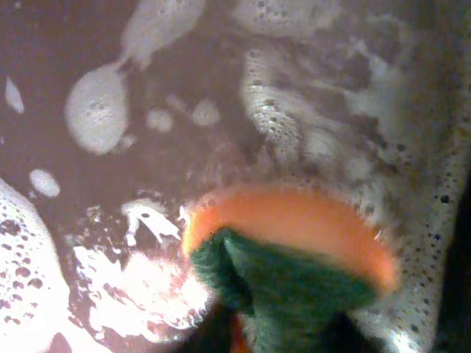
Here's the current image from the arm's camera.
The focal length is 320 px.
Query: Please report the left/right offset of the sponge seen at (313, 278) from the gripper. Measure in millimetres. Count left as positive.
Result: -10
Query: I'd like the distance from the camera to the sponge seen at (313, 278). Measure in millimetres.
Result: 80
